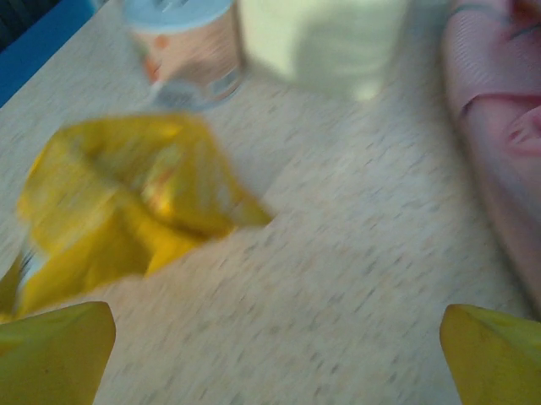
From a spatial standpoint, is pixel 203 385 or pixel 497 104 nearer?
pixel 203 385

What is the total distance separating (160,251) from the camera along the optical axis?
14.1 cm

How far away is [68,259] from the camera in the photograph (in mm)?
115

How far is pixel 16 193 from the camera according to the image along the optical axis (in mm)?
210

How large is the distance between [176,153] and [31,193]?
0.059 m

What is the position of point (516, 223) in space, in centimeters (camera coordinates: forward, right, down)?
(15.6, 11.8, 1.0)

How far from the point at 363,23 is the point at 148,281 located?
197 mm

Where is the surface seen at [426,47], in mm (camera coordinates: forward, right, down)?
(283, 136, -135)

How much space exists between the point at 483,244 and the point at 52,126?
11.79 inches

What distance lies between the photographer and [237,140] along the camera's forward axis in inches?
8.97

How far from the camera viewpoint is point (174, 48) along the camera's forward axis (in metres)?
0.211

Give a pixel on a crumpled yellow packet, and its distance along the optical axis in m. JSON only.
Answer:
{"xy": [128, 212], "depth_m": 0.129}

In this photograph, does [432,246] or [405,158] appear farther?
[405,158]

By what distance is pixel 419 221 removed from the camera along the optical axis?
0.181 meters

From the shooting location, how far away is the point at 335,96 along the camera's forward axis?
248 millimetres

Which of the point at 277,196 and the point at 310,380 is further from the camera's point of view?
the point at 277,196

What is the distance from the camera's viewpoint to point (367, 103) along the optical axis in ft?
0.795

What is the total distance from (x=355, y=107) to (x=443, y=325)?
182 mm
